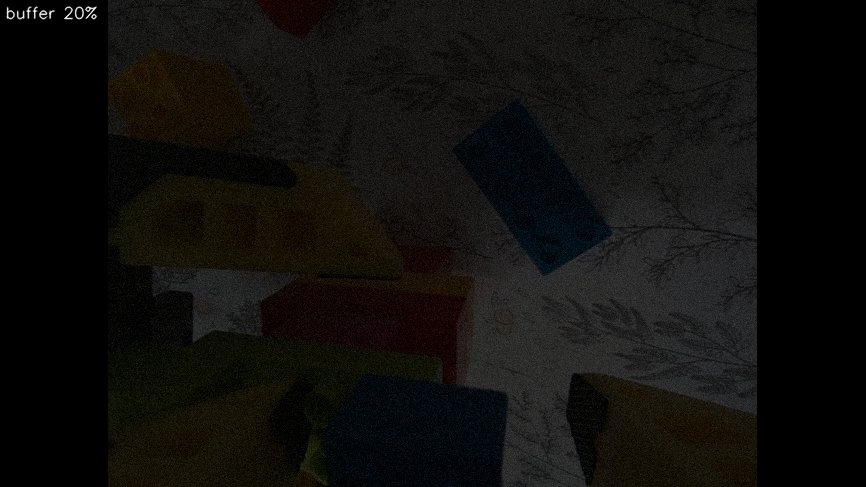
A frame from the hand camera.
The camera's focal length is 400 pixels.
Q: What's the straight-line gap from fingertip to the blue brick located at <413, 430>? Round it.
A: 0.03 m.
